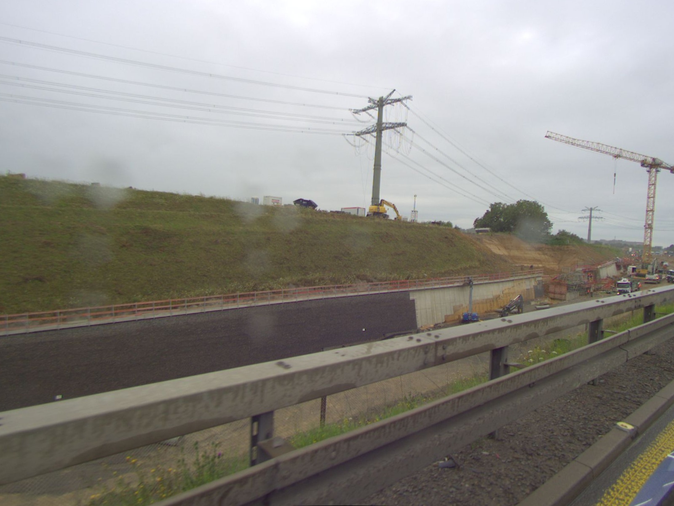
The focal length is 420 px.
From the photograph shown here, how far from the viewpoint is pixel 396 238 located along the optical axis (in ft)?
239

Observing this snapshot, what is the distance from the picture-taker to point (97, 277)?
40.0m

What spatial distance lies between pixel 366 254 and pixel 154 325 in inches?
1336

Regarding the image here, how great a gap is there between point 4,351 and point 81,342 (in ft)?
15.8

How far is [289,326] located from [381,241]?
28.9 metres

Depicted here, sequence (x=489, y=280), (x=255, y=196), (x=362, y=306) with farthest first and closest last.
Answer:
(x=255, y=196)
(x=489, y=280)
(x=362, y=306)

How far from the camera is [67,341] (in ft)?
109

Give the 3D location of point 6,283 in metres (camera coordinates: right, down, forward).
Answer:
(-27.90, 2.44, 35.94)

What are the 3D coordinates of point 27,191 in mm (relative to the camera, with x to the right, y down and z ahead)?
(-36101, -6934, 49547)

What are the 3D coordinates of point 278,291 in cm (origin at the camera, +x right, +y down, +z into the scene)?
(-659, 420, 4783)

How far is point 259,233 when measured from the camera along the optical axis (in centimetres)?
5637

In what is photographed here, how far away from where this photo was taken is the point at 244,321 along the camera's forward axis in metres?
42.3

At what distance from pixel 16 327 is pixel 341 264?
36.4 meters

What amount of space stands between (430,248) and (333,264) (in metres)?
25.3

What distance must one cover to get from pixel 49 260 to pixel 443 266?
2185 inches

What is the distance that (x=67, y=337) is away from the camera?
33.3 m

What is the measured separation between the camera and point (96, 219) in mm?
46966

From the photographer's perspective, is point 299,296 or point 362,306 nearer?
point 299,296

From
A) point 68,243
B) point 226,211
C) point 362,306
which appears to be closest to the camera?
point 68,243

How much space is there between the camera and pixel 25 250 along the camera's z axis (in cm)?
3964

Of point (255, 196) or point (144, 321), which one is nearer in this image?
point (144, 321)

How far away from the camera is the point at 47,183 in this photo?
5211 cm

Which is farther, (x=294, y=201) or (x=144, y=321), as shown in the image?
(x=294, y=201)
